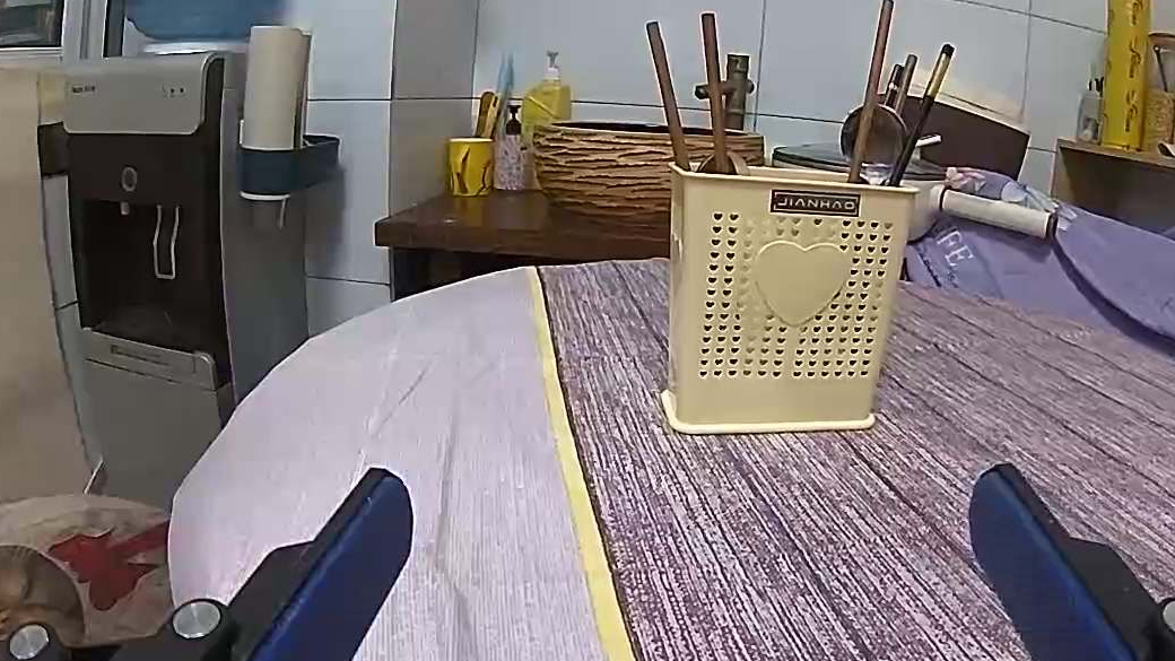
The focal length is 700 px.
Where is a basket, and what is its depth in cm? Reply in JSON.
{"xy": [785, 266], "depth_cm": 39.1}
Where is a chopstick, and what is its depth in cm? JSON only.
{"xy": [678, 138], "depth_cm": 42.9}
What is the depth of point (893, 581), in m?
0.275
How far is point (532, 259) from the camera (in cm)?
103.2
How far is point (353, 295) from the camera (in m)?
1.067
